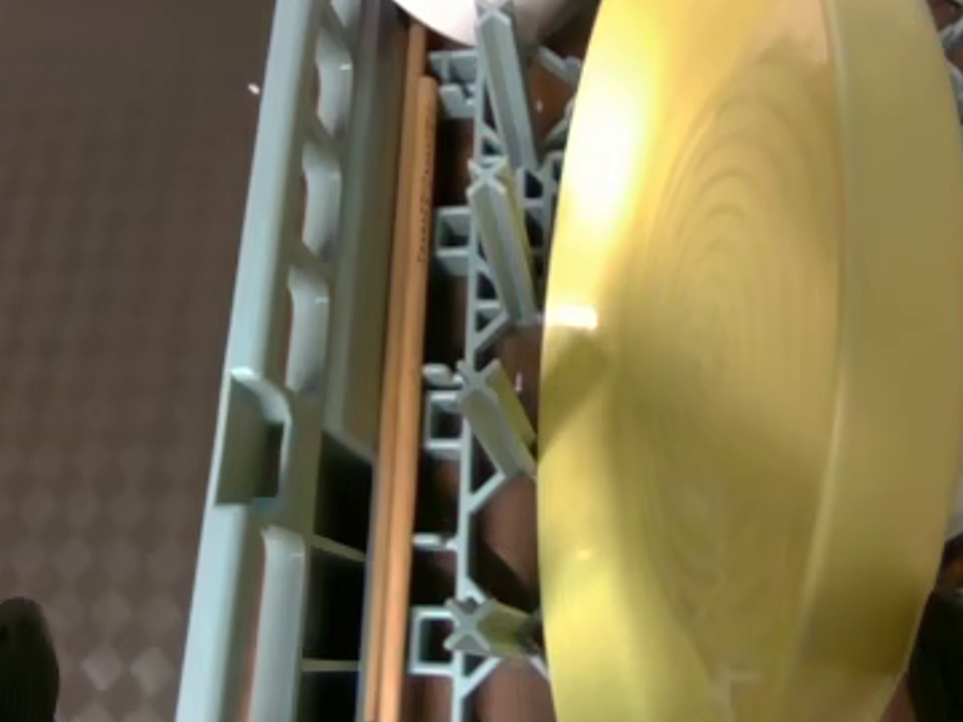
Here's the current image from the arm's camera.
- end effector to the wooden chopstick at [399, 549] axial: 14.0 centimeters
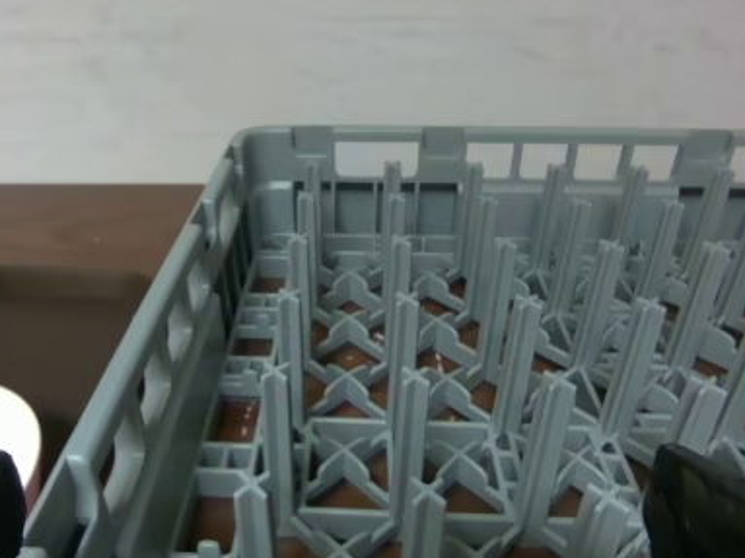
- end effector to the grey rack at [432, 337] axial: 26.3 centimeters
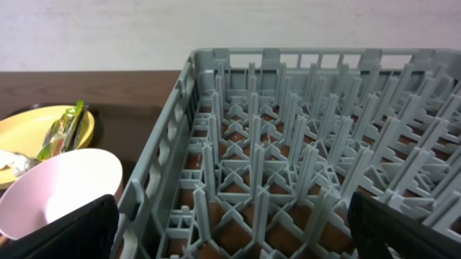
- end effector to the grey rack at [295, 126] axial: 19.0 centimeters
